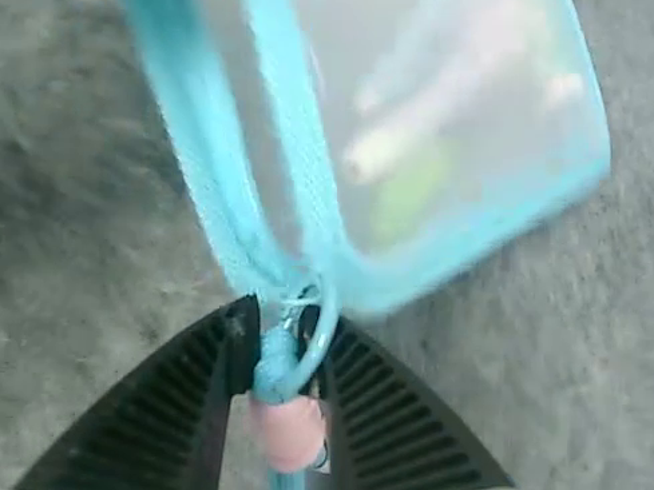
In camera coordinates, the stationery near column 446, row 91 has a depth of 26 centimeters.
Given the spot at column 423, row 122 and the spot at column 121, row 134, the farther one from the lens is the spot at column 423, row 122.
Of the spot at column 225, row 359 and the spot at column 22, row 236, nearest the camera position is the spot at column 225, row 359.
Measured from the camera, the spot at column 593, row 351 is 27 centimeters away.
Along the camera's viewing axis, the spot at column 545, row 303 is 26 centimeters out.
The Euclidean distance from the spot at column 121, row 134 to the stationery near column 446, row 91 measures 14 centimeters.
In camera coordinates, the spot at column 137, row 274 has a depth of 21 centimeters.
